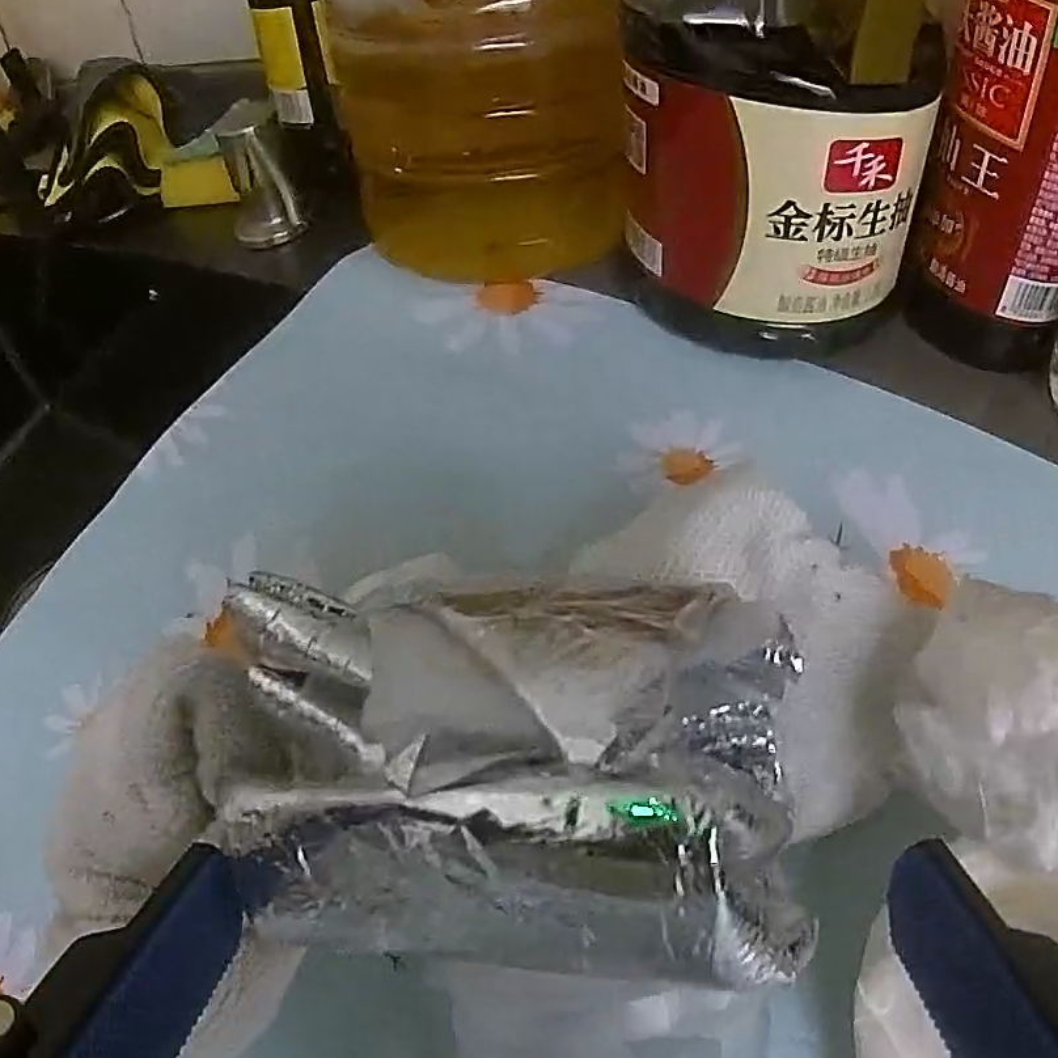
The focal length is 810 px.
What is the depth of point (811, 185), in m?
0.190
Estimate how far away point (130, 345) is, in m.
0.397
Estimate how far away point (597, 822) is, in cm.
9.0
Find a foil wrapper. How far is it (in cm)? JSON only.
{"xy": [557, 790], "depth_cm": 9.0}
